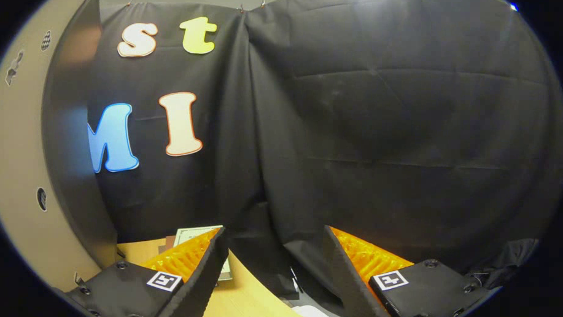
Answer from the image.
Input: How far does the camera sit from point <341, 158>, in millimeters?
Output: 680
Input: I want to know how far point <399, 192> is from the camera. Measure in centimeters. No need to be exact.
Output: 58
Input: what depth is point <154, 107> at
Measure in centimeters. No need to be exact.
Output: 61
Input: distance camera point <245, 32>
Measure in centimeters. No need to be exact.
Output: 79
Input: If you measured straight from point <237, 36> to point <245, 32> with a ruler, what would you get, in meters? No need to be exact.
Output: 0.06
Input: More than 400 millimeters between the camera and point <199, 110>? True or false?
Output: True.
